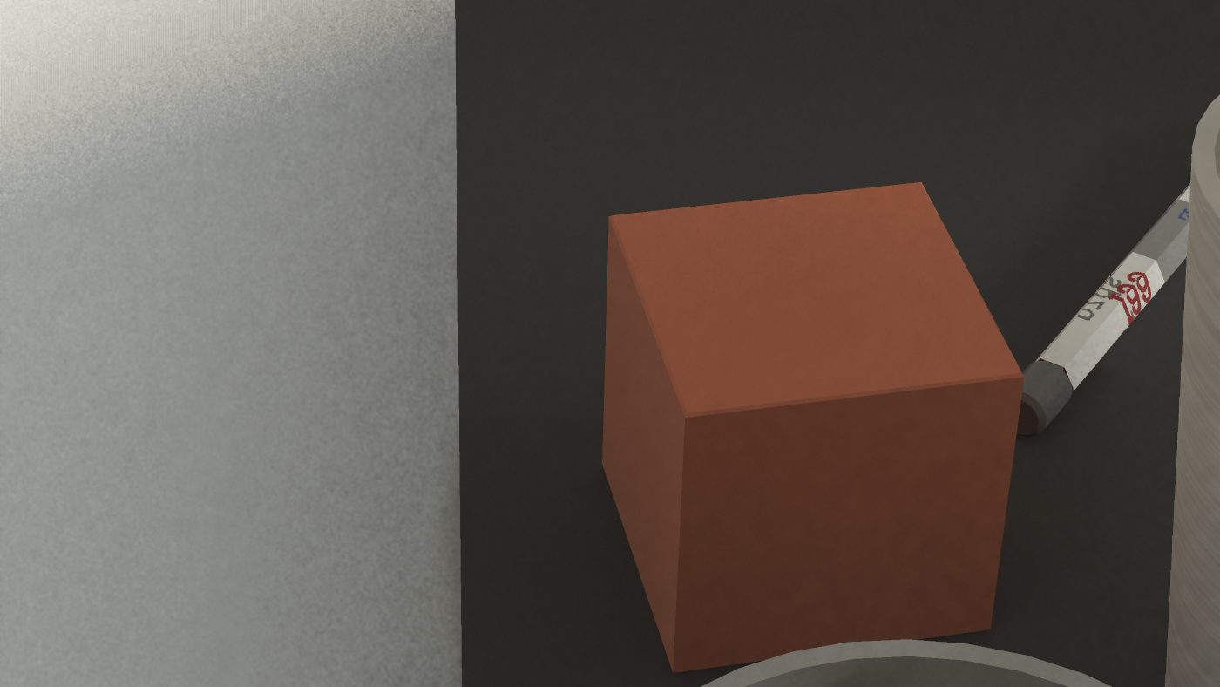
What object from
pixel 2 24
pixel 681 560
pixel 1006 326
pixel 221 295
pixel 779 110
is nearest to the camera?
pixel 2 24

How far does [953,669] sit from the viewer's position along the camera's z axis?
0.368m

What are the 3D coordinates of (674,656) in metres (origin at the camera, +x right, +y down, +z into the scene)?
(0.010, 0.050, 0.482)

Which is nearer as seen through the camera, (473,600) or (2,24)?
(2,24)

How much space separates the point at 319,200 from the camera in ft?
1.148

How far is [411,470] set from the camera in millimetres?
393

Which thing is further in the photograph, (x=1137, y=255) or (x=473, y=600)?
(x=1137, y=255)

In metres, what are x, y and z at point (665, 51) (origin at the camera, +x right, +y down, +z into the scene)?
(0.012, -0.061, 0.634)

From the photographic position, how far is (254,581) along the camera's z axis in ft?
1.207

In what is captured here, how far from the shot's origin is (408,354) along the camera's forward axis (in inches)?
14.99

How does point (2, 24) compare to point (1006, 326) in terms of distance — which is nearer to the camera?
point (2, 24)

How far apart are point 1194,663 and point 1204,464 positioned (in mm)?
39

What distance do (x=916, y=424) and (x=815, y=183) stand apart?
0.140m

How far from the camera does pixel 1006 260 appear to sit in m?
0.577

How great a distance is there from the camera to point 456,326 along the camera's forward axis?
389mm

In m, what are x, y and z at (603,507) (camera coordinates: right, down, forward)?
(-0.001, 0.028, 0.517)

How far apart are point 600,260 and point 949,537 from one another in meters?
0.119

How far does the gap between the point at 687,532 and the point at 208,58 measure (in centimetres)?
16.7

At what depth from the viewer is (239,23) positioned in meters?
0.323

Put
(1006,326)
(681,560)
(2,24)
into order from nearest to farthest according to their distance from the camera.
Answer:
(2,24) → (681,560) → (1006,326)

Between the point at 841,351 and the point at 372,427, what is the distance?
108 millimetres

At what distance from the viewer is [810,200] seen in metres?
0.498
